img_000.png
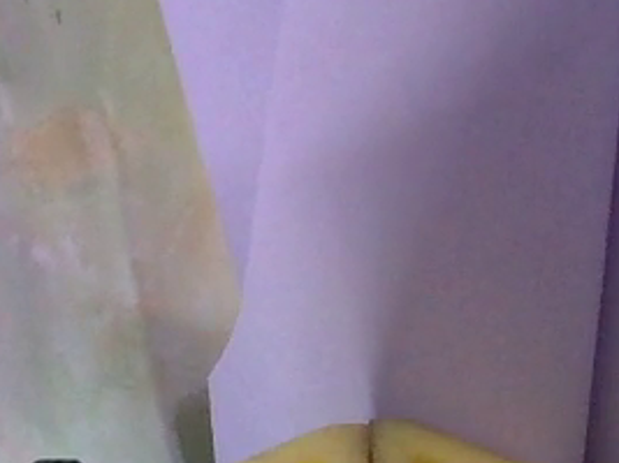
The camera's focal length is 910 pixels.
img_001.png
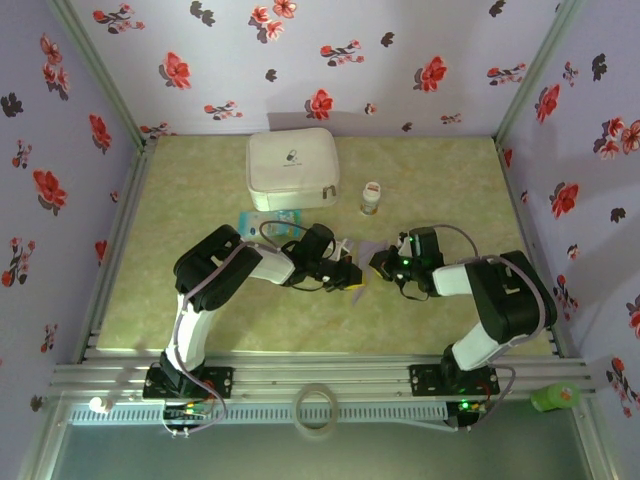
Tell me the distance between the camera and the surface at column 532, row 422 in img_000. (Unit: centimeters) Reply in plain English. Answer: Maybe 8.5cm.
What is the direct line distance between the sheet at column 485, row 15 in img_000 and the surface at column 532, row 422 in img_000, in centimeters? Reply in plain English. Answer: My estimate is 3.8cm.
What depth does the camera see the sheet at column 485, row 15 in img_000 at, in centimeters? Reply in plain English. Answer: Around 7.3cm.
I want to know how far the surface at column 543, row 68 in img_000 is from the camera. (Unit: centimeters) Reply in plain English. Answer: Its depth is about 7.1cm.
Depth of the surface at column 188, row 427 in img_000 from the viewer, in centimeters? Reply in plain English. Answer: Roughly 16.6cm.
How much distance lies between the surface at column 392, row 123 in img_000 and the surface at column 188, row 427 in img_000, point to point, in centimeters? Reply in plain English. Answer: Roughly 9.6cm.
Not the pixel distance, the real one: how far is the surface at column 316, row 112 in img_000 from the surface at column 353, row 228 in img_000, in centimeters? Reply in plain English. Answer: About 1.3cm.
